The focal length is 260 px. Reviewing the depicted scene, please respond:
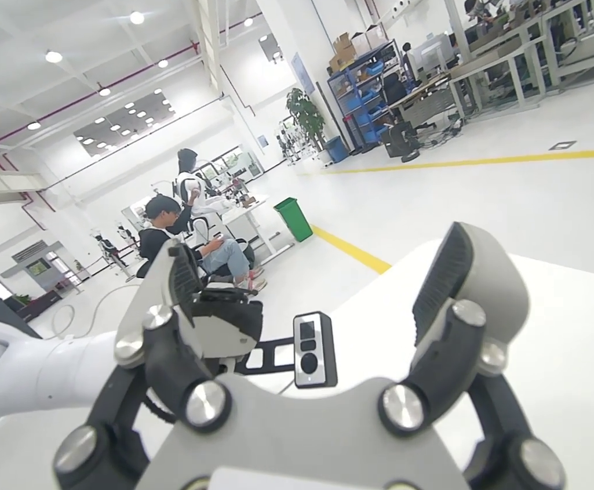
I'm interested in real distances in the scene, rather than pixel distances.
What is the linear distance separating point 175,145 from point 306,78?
3.750 meters

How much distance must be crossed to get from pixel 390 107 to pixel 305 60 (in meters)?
1.965

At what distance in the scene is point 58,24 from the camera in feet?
13.341

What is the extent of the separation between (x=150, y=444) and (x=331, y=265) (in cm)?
155.9

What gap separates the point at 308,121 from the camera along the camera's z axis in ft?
17.044

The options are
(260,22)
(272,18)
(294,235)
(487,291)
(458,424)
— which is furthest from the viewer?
(260,22)

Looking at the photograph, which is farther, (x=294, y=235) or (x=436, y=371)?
(x=294, y=235)

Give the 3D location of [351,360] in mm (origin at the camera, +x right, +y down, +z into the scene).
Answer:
(94, 195, 455)

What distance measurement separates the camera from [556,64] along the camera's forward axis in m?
2.481

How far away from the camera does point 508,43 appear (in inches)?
103.61

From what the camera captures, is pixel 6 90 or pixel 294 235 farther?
pixel 6 90

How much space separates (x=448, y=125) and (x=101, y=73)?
23.516 feet

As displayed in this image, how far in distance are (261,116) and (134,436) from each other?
719.7 centimetres

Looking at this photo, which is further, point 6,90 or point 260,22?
point 260,22

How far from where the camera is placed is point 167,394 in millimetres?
69

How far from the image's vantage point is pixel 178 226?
7.422ft

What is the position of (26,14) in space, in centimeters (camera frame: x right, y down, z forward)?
(-402.6, -343.6, 367.7)

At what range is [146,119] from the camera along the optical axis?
20.671ft

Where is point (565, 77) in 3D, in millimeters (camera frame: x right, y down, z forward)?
(2948, -1834, 2559)

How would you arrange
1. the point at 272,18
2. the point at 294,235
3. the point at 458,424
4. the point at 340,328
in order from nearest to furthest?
the point at 458,424, the point at 340,328, the point at 294,235, the point at 272,18

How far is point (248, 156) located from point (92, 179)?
3.723 metres

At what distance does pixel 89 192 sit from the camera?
630.2 centimetres

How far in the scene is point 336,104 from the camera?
4601mm
